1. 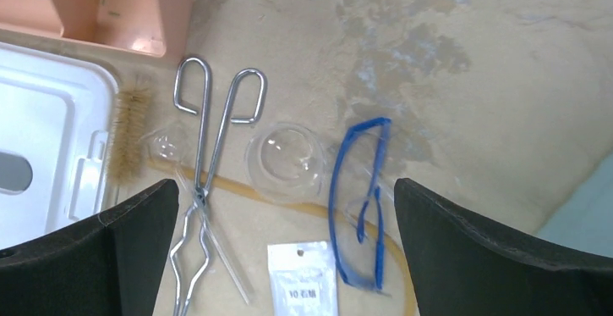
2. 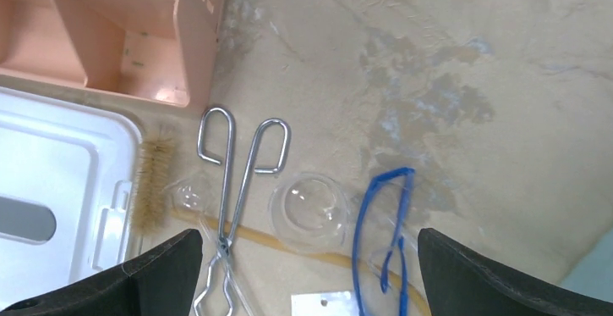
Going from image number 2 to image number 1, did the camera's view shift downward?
Yes.

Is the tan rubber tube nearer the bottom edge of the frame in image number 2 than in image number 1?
Yes.

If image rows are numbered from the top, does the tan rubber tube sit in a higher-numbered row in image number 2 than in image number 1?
Yes.

